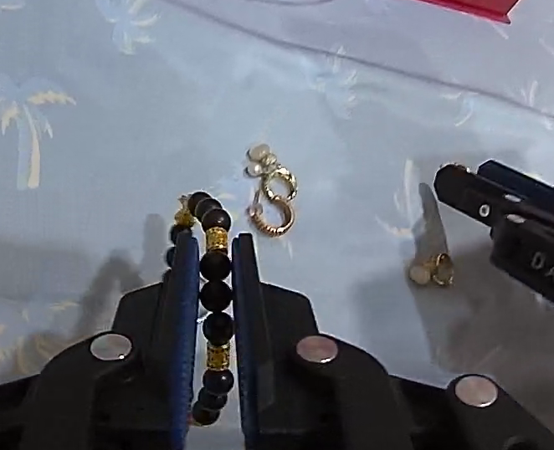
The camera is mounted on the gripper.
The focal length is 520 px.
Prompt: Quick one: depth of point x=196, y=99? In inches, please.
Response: 9in

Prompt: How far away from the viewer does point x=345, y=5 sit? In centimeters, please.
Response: 30cm

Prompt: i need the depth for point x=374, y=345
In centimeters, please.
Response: 21cm

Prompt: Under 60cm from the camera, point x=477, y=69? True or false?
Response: true

